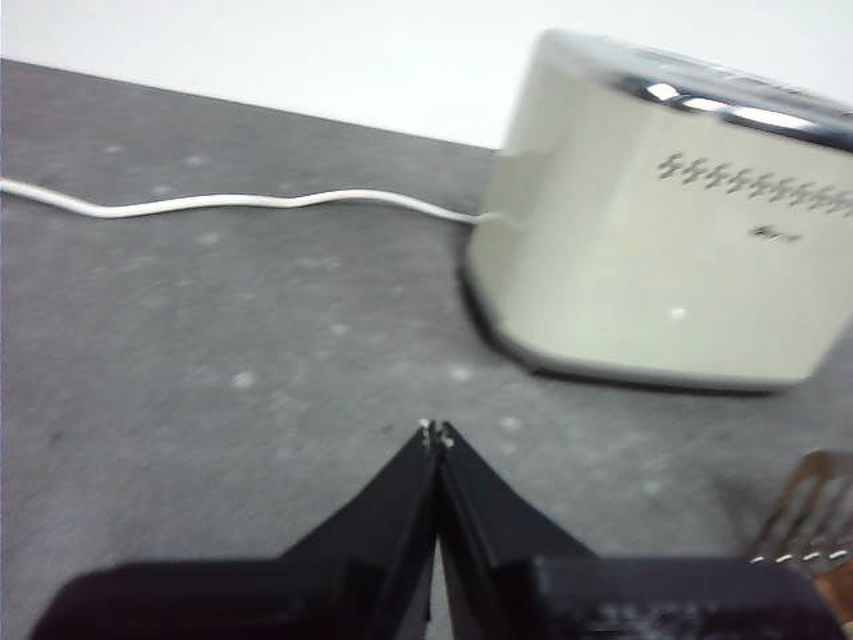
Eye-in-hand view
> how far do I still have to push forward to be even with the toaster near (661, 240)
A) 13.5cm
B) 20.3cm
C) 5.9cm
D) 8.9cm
B
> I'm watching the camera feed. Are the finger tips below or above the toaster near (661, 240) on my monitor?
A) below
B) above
A
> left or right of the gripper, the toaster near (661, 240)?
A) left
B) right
B
